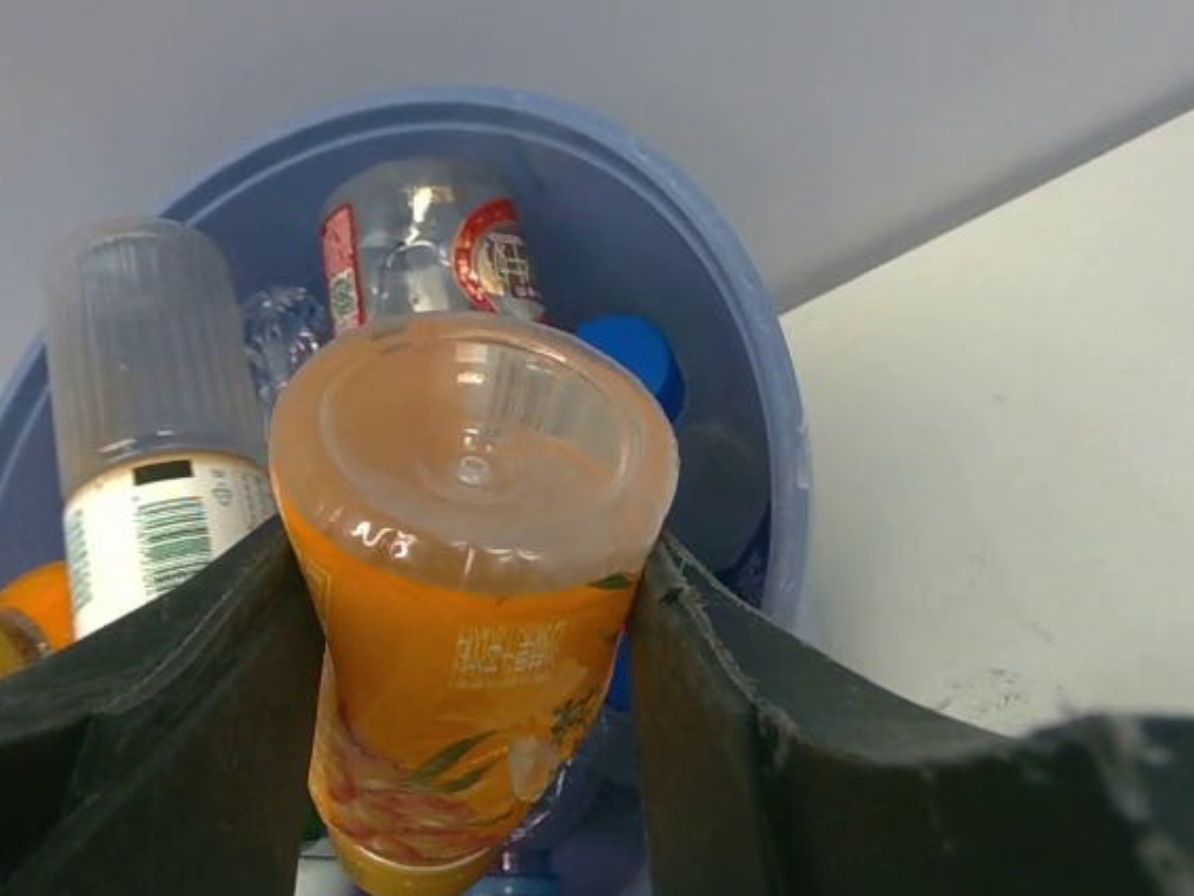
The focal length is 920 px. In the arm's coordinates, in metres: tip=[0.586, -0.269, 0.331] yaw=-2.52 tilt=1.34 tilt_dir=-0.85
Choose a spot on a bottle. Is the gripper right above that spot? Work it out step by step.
Bottle: at (474, 476)
Going straight down, the gripper lands at: (472, 537)
Gap right in the image ≈ 0.014 m
Gap up in the image ≈ -0.003 m
Image right, in the arm's axes = (cos(yaw), sin(yaw)) = (cos(-2.52), sin(-2.52)) = (-0.813, -0.582)
Image up, in the arm's axes = (-sin(yaw), cos(yaw)) = (0.582, -0.813)
Move = gap right * image right + gap up * image up = 0.014 * (-0.813, -0.582) + (-0.003) * (0.582, -0.813) = (-0.013, -0.006) m
Goal = tip + move = (0.586, -0.269) + (-0.013, -0.006) = (0.573, -0.275) m
Distance to move = sqrt((-0.013)^2 + (-0.006)^2) = 0.014 m
Lined up (within 0.02 m)? 0.014 < 0.02, so yes
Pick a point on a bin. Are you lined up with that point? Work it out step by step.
Bin: at (637, 248)
Going straight down, the gripper lands at: (472, 537)
Gap right in the image ≈ 0.015 m
Gap up in the image ≈ 0.095 m
Image right, in the arm's axes = (cos(yaw), sin(yaw)) = (cos(-2.52), sin(-2.52)) = (-0.813, -0.582)
Image up, in the arm's axes = (-sin(yaw), cos(yaw)) = (0.582, -0.813)
Move = gap right * image right + gap up * image up = 0.015 * (-0.813, -0.582) + 0.095 * (0.582, -0.813) = (0.043, -0.086) m
Goal = tip + move = (0.586, -0.269) + (0.043, -0.086) = (0.629, -0.355) m
Distance to move = sqrt(0.043^2 + (-0.086)^2) = 0.096 m
Lined up (within 0.02 m)? 0.096 >= 0.02, so no
